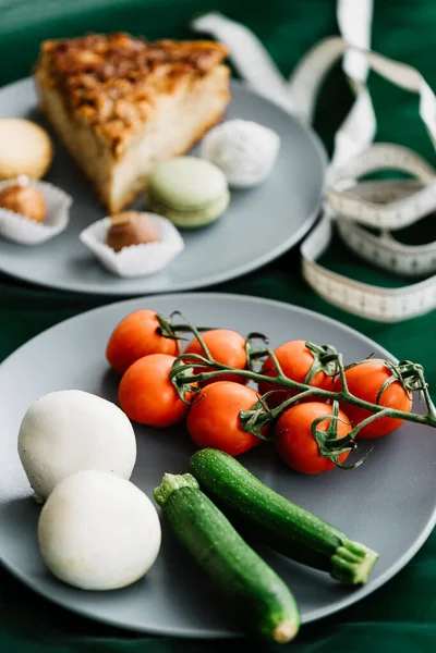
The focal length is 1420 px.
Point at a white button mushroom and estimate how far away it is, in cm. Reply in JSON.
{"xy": [98, 531], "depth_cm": 58.9}
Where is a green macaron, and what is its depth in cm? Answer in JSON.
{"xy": [188, 192], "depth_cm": 82.2}
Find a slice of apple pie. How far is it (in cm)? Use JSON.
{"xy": [129, 103], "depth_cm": 86.4}
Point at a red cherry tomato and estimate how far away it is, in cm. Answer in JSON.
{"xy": [368, 392], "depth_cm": 65.9}
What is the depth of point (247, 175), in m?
0.862
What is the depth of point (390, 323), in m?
0.779
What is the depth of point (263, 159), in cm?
86.0
